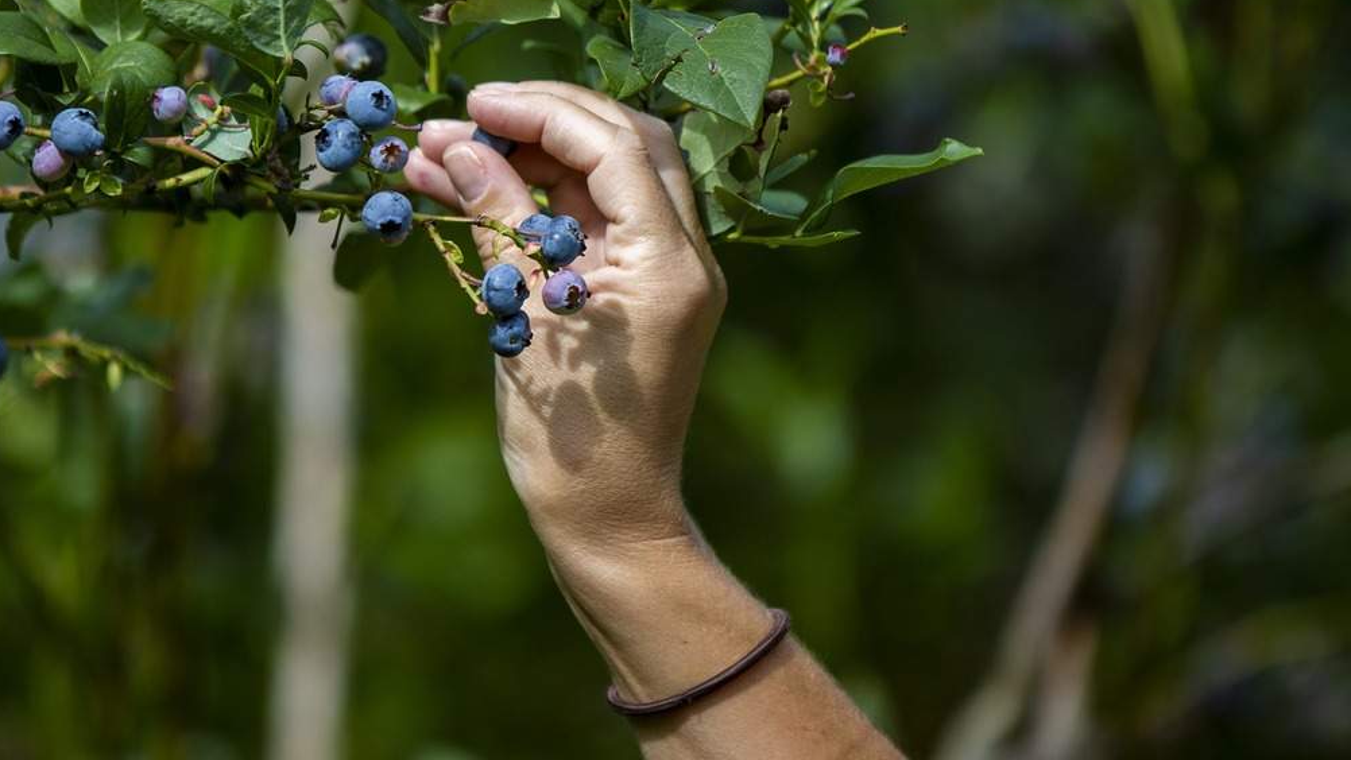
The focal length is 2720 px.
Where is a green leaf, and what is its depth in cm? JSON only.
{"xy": [886, 175], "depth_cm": 80.3}
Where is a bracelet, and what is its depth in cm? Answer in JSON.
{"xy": [709, 682], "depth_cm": 88.1}
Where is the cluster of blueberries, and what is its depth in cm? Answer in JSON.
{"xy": [553, 289], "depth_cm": 79.0}
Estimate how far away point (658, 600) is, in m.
0.878
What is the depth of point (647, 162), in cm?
82.7
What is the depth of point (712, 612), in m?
0.883
